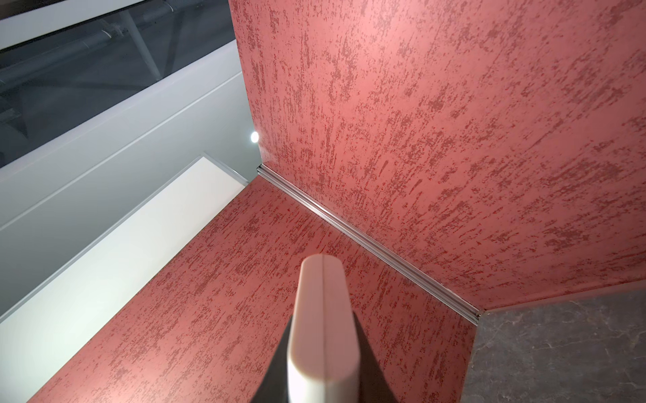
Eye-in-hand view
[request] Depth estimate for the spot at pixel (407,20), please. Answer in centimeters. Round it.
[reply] About 34 cm
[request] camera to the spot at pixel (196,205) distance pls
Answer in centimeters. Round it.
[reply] About 92 cm
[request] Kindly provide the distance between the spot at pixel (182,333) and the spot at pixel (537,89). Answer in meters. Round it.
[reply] About 0.96 m
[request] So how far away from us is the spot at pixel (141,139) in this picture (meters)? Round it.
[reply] About 1.65 m
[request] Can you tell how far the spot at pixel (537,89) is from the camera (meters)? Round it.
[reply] About 0.31 m
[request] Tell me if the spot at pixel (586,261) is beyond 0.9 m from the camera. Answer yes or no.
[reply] No
